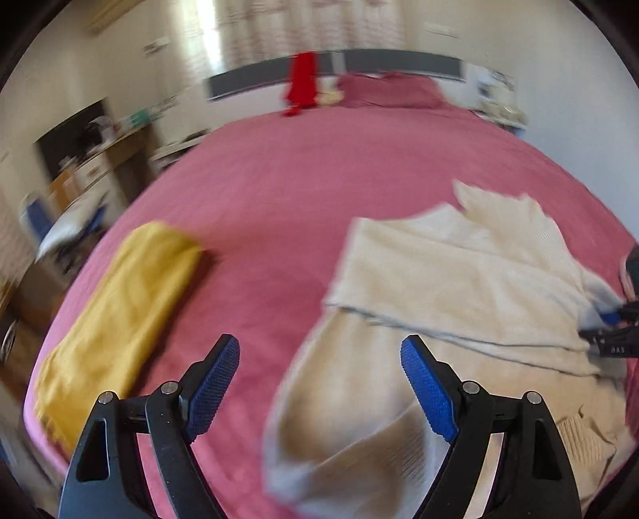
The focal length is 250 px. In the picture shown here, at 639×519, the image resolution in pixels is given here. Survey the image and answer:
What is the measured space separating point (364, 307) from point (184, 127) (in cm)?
195.1

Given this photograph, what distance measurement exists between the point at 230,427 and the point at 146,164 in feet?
7.355

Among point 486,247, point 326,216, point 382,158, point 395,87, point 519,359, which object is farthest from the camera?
point 395,87

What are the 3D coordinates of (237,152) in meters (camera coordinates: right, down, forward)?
(-0.278, -0.406, 0.754)

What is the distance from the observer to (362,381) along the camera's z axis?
0.671ft

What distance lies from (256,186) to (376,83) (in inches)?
48.34

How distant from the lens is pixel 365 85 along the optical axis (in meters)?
1.158

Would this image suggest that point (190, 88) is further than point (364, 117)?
Yes

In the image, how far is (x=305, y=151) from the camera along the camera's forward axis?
2.075 feet

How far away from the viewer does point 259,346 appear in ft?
0.841

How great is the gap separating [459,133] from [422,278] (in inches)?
28.27

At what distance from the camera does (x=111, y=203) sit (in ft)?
3.923

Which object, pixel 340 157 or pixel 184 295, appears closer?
pixel 184 295

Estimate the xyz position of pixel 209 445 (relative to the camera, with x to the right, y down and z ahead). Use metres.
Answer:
(-0.109, 0.177, 0.183)

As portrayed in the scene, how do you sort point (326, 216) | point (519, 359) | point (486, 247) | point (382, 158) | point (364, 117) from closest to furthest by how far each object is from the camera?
point (519, 359)
point (486, 247)
point (326, 216)
point (382, 158)
point (364, 117)

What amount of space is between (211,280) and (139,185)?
2160 millimetres

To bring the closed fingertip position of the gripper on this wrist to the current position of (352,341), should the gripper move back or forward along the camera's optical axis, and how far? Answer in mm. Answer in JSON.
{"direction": "forward", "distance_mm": 104}

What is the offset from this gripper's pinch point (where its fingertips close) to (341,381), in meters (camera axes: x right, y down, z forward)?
(0.021, 0.066, 0.076)

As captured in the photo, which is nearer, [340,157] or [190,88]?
[340,157]

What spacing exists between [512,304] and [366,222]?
232mm

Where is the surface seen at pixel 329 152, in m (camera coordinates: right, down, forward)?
(0.031, -0.312, 0.602)

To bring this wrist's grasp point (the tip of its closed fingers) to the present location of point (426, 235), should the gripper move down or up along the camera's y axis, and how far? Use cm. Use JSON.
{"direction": "up", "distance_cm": 8.3}

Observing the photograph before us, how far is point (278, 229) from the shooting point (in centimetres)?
39.4

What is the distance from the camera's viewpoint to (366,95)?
1.157 m

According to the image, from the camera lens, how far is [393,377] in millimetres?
201

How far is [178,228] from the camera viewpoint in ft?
1.515

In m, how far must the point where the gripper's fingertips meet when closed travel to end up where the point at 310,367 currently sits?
0.104
